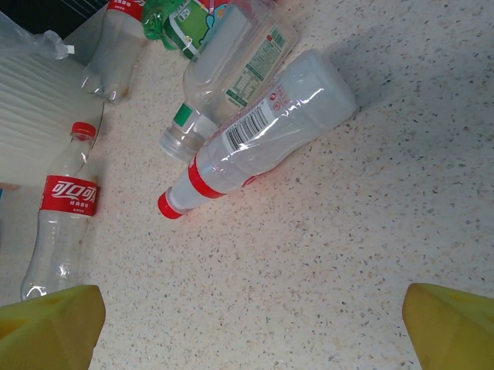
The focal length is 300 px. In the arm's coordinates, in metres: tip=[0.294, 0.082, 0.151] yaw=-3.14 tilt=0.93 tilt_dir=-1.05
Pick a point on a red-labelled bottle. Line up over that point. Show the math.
Red-labelled bottle: at (67, 207)
Where the gripper would land: (367, 291)
Error right in the image: about -0.342 m
Error up in the image: about 0.100 m
Image right, in the arm's axes = (cos(yaw), sin(yaw)) = (cos(-3.14), sin(-3.14)) = (-1.000, -0.002)
Image up, in the arm's axes = (-sin(yaw), cos(yaw)) = (0.002, -1.000)
Move = error right * image right + error up * image up = -0.342 * (-1.000, -0.002) + 0.100 * (0.002, -1.000) = (0.342, -0.099) m
Target = tip + move = (0.294, 0.082) + (0.342, -0.099) = (0.636, -0.017) m
Length of the move = sqrt(0.342^2 + (-0.099)^2) = 0.356 m
Lined up before moving (within 0.02 m)? 0.356 >= 0.02, so no
